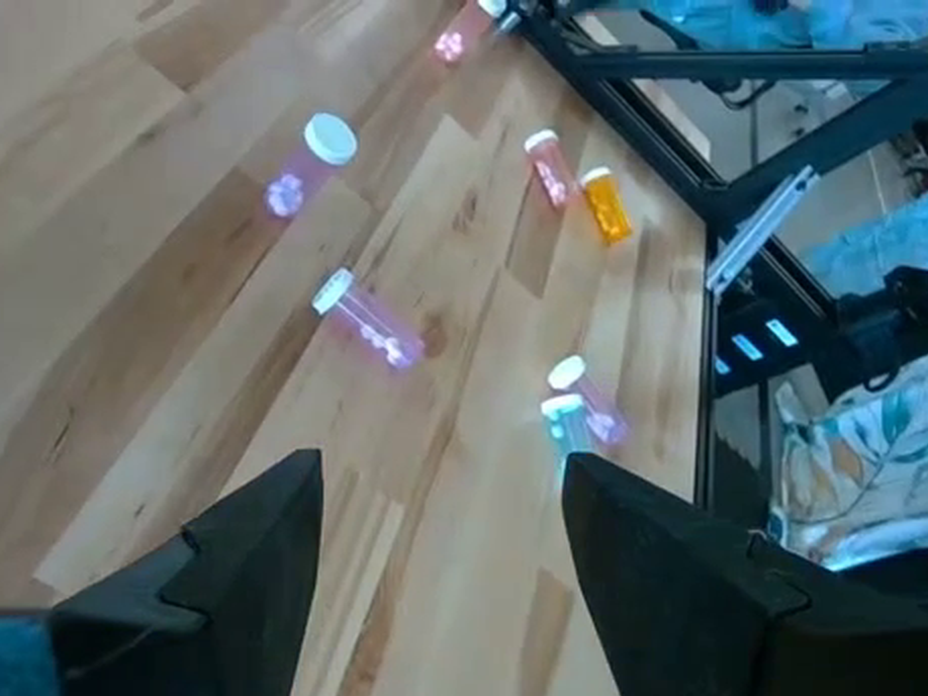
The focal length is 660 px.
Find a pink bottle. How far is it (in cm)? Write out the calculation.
Pixel: (389, 336)
Endpoints: (325, 283), (412, 365)
Size in the image = √((412 - 325)² + (365 - 283)²) = 120 px
True size ≈ 6.9 cm
Depth = focal length × true size / size in the image = 660 × 6.9 / 120 = 38.0 cm
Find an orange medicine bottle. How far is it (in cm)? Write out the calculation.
Pixel: (601, 191)
Endpoints: (592, 170), (623, 240)
Size in the image = √((623 - 592)² + (240 - 170)²) = 77 px
True size ≈ 6.7 cm
Depth = focal length × true size / size in the image = 660 × 6.7 / 77 = 57.4 cm
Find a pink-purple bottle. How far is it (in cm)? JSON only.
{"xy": [569, 381], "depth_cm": 44.3}
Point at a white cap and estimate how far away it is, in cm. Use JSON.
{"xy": [336, 286], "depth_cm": 34.3}
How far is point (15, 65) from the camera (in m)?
0.308
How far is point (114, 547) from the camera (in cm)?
25.7
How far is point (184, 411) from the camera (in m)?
0.294
